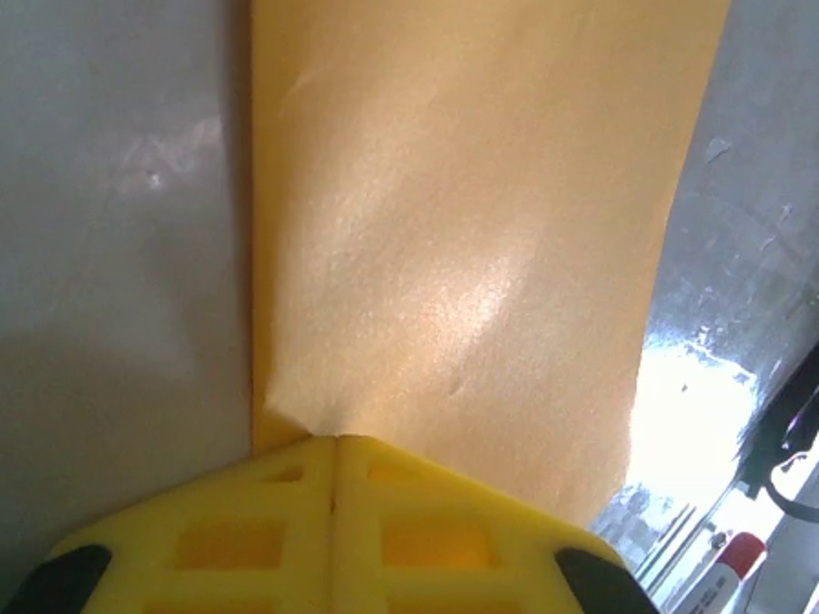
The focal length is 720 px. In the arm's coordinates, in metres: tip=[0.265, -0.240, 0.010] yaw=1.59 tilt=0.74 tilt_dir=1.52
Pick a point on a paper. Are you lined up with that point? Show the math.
Paper: pixel (482, 132)
Spot straight below the gripper: (329, 471)
Offset right in the picture ≈ 0.023 m
Offset up in the picture ≈ 0.042 m
Picture right, in the arm's axes = (cos(yaw), sin(yaw)) = (cos(1.59), sin(1.59)) = (-0.019, 1.000)
Picture up, in the arm's axes = (-sin(yaw), cos(yaw)) = (-1.000, -0.019)
Move = offset right * picture right + offset up * picture up = 0.023 * (-0.019, 1.000) + 0.042 * (-1.000, -0.019) = (-0.042, 0.022) m
Goal = tip + move = (0.265, -0.240) + (-0.042, 0.022) = (0.223, -0.218) m
Distance to move = sqrt((-0.042)^2 + 0.022^2) = 0.047 m
Lined up (within 0.02 m)? 0.047 >= 0.02, so no
